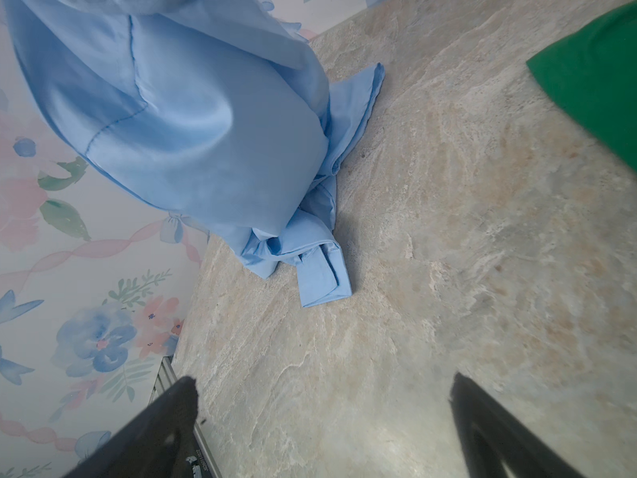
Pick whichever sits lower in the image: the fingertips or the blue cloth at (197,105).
The fingertips

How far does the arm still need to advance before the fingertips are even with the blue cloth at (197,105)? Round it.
Approximately 17 cm

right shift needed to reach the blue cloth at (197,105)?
Nope

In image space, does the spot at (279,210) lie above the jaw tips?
Yep

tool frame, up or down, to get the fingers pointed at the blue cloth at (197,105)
Up

